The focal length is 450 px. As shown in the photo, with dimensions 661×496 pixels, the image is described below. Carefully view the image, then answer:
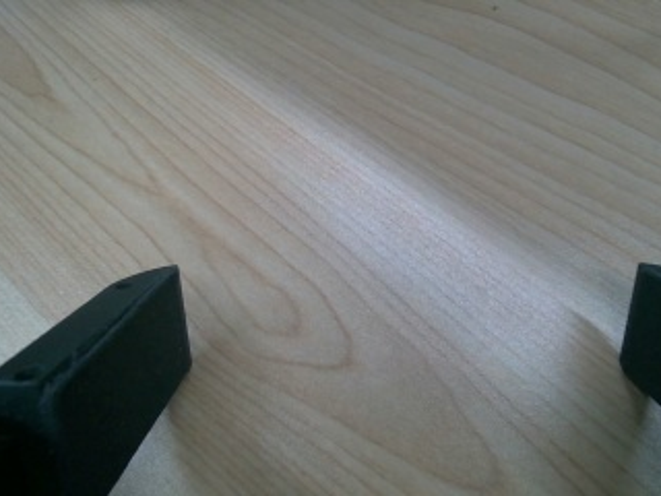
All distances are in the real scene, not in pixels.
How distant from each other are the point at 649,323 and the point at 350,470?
0.202ft

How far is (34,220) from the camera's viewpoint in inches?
4.65

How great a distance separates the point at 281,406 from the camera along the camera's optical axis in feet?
0.309

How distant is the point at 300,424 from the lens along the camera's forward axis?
93mm

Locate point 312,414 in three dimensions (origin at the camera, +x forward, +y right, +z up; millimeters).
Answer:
(93, -3, -34)

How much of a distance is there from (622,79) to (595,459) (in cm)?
11.1

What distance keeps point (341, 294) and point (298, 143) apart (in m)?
0.046

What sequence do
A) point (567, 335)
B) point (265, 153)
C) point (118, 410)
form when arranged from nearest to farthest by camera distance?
1. point (118, 410)
2. point (567, 335)
3. point (265, 153)

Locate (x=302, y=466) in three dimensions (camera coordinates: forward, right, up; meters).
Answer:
(0.089, -0.005, -0.043)

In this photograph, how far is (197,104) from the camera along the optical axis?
13.4cm

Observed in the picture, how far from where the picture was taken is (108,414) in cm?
6.3

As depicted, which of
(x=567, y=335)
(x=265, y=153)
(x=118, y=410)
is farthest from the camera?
(x=265, y=153)

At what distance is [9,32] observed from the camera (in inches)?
5.98

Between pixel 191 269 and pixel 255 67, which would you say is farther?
pixel 255 67

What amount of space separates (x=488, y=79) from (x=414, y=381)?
0.094m

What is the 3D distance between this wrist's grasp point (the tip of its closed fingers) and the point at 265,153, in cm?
4.9

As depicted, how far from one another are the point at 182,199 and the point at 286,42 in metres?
0.064

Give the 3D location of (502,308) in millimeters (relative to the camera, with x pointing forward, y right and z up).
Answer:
(101, 40, -14)

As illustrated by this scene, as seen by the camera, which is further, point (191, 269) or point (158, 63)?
point (158, 63)

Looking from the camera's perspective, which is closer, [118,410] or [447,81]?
[118,410]

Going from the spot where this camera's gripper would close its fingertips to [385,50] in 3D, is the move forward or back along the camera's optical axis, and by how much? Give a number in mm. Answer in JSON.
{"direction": "forward", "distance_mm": 29}

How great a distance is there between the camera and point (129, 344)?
67 mm

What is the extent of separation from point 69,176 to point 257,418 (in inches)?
3.25

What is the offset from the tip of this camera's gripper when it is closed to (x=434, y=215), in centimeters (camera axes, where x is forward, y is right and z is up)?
(0.2, 1.0, 1.5)

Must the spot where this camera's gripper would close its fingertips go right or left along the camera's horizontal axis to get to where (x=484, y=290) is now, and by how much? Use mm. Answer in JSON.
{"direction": "right", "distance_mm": 20}

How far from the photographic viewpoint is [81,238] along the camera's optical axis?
0.115 meters

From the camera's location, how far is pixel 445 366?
9.6 centimetres
